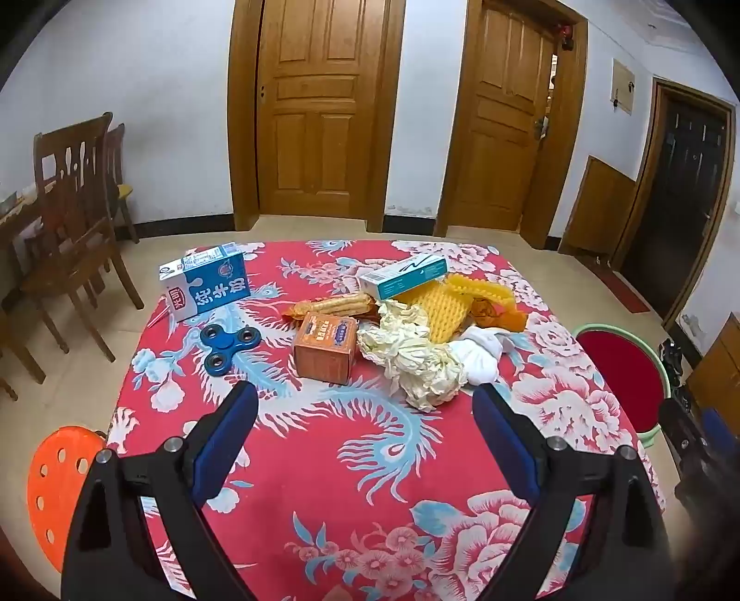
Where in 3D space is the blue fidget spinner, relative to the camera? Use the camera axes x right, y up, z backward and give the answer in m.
(-0.147, -0.039, -0.269)
